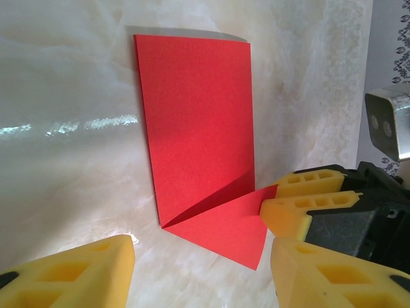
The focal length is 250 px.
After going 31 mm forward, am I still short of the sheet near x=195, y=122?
yes

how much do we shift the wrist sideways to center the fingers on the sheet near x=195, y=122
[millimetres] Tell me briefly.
Roughly 5 mm left.

